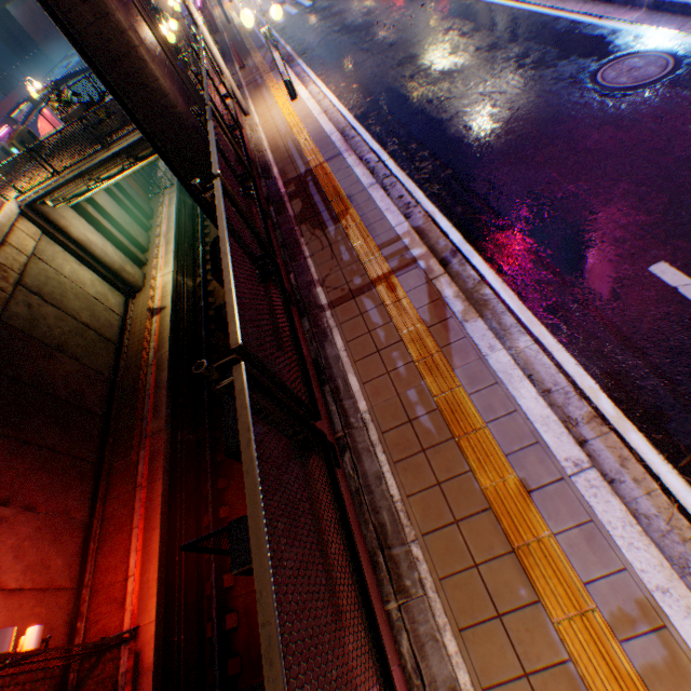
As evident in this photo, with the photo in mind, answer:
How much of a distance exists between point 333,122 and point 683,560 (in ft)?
33.2

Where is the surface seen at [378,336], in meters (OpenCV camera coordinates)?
(0.43, -0.12, 4.50)

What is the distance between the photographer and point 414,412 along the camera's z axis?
3775mm

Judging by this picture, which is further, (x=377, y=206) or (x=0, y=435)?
(x=0, y=435)

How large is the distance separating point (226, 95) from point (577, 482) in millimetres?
10348

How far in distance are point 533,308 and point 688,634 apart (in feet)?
9.96

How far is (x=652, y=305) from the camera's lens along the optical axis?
3732 mm

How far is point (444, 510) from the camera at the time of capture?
10.4ft

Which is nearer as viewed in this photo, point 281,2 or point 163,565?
point 163,565

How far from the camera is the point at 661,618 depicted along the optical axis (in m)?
2.38

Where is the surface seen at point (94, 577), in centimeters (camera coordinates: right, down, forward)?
(-791, 730, 1089)

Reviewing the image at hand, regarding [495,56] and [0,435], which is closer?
[495,56]

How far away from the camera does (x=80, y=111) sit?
19.3 metres

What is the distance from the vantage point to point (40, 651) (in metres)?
7.45

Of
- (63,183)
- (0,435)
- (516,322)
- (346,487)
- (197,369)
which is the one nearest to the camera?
(197,369)

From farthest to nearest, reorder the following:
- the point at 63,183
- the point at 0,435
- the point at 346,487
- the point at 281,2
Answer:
the point at 281,2 → the point at 63,183 → the point at 0,435 → the point at 346,487

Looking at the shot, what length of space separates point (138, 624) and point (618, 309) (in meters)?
13.2

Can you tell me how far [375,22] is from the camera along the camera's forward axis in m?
12.2

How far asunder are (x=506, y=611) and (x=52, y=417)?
14934 millimetres

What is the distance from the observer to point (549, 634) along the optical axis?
2521 millimetres

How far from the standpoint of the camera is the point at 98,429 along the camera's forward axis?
1366 centimetres

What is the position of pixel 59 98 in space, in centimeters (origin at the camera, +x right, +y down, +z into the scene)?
(-1555, -1343, 1881)

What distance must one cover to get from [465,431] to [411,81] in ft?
29.9
